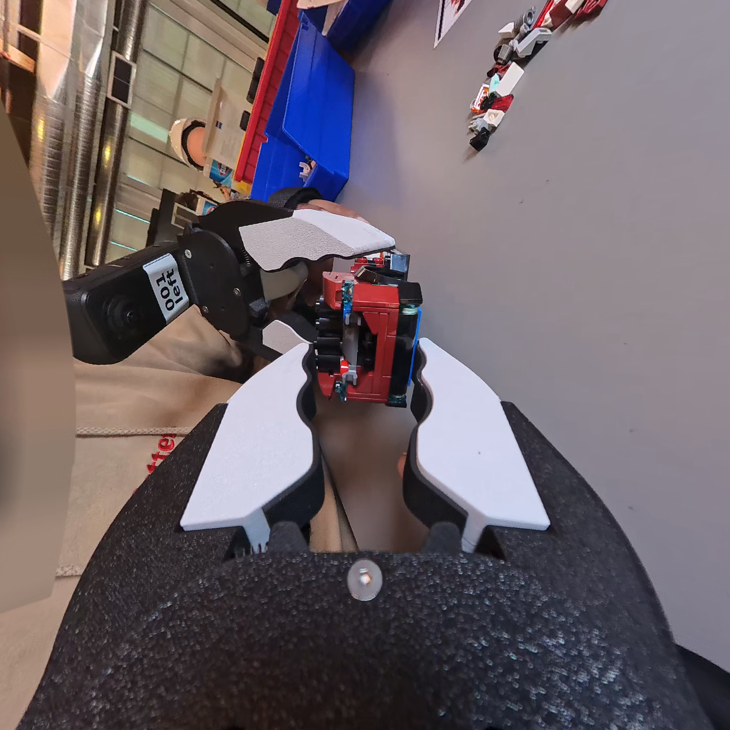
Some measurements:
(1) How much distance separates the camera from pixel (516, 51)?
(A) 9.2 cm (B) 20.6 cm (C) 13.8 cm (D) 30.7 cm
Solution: B
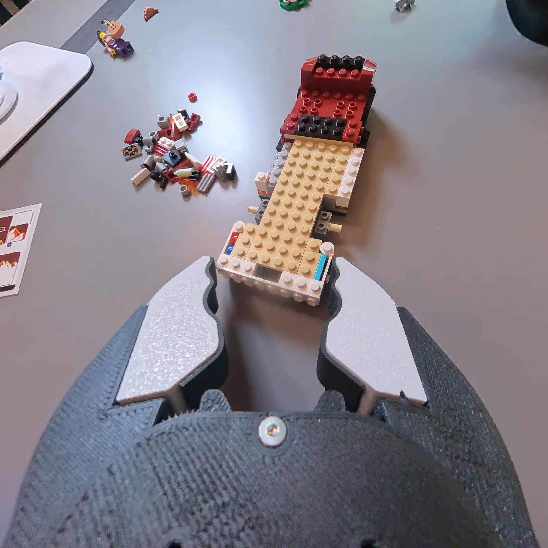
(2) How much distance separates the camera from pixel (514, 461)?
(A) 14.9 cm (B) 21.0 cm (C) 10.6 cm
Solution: C
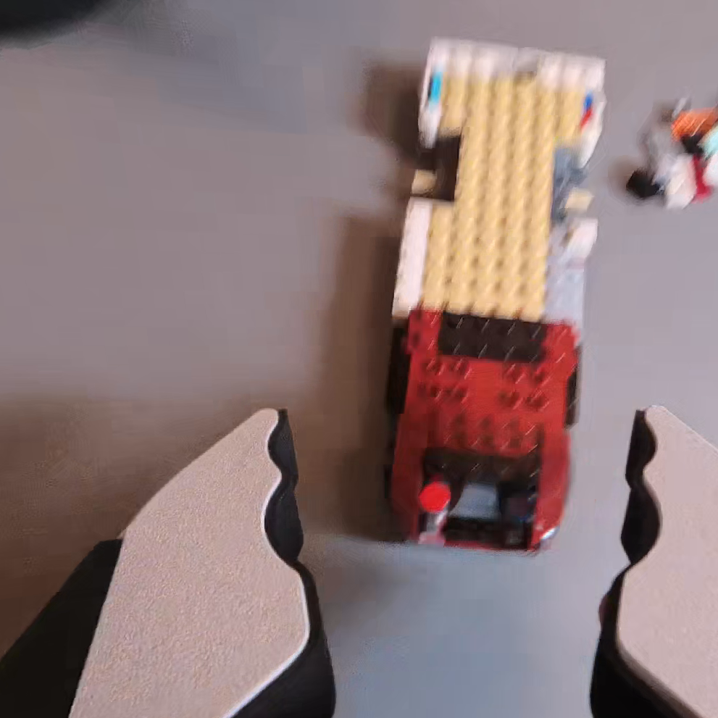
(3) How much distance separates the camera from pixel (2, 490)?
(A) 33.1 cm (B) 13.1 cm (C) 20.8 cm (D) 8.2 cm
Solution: C
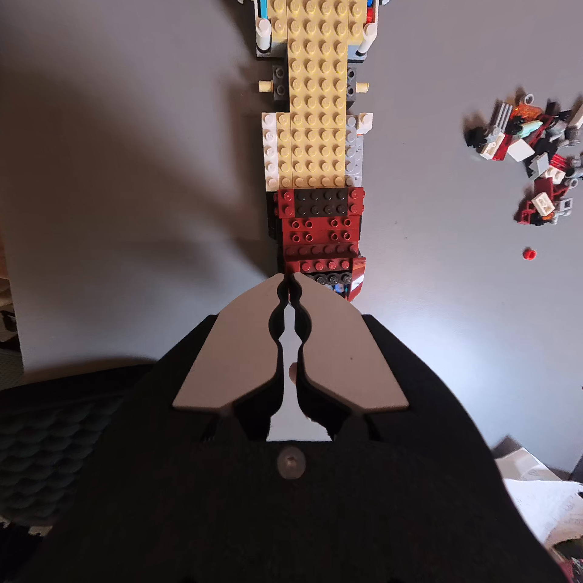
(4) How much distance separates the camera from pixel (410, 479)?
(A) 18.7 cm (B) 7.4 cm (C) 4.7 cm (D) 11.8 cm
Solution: C
